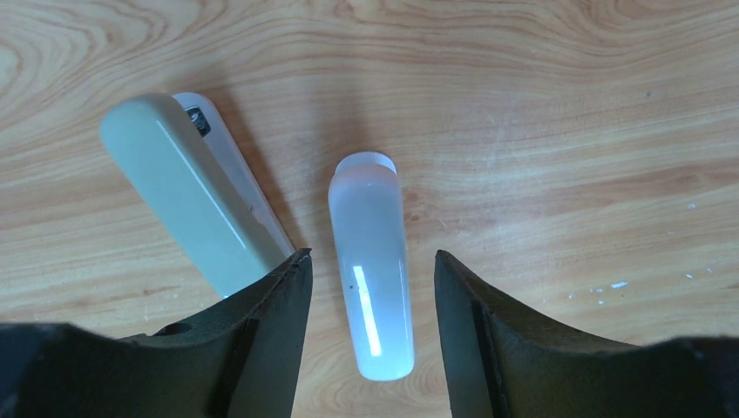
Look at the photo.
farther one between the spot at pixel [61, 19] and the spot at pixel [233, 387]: spot at pixel [61, 19]
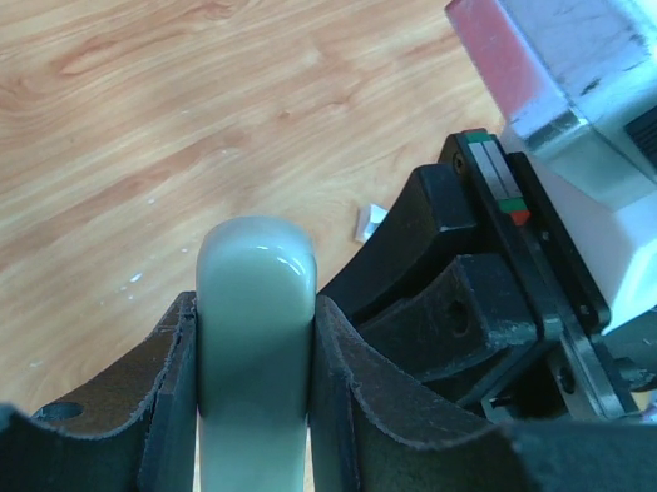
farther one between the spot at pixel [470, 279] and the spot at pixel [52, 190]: spot at pixel [52, 190]
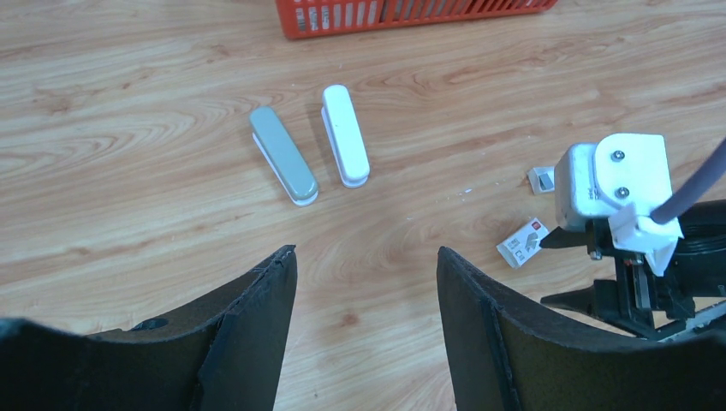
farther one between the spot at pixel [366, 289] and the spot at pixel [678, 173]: spot at pixel [678, 173]
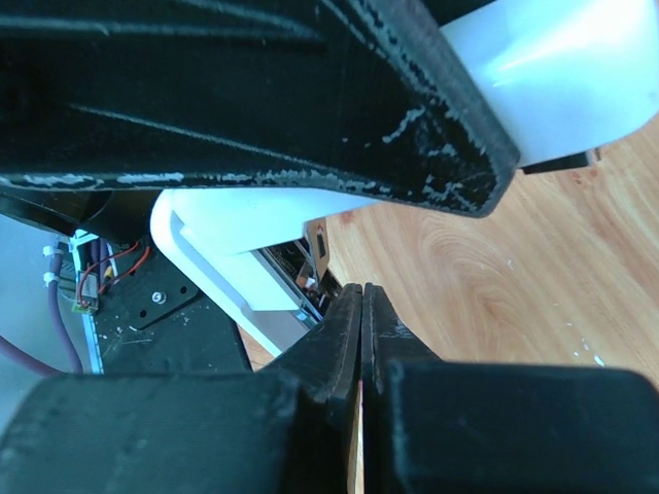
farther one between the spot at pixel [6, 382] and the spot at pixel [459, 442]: spot at pixel [6, 382]
